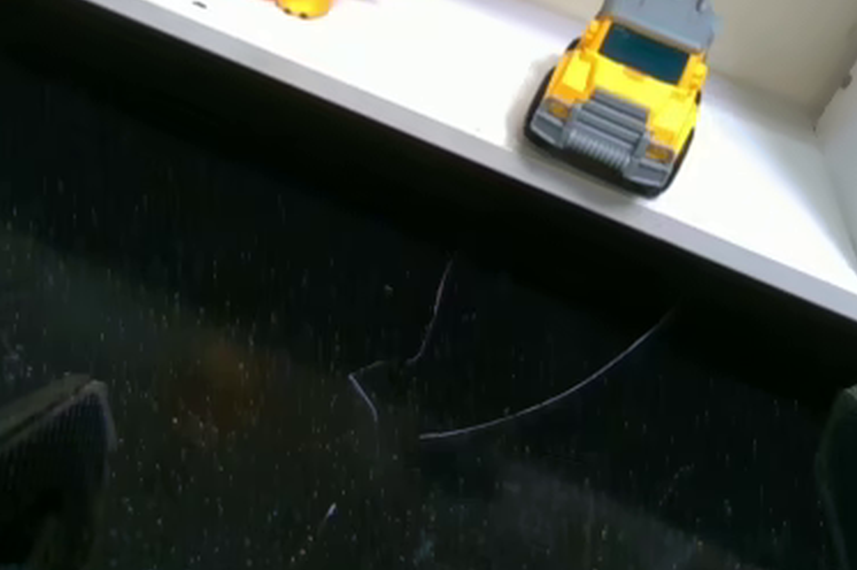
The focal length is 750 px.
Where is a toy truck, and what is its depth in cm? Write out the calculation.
Pixel: (614, 109)
Endpoints: (573, 43), (700, 103)
Apparent size = sqrt((700 - 573)^2 + (103 - 43)^2) = 140 px
True size ≈ 5.4 cm
Depth = focal length * true size / apparent size = 750 * 5.4 / 140 = 28.9 cm
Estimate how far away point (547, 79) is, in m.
0.32
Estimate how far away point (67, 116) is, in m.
0.40
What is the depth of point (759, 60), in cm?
44.9
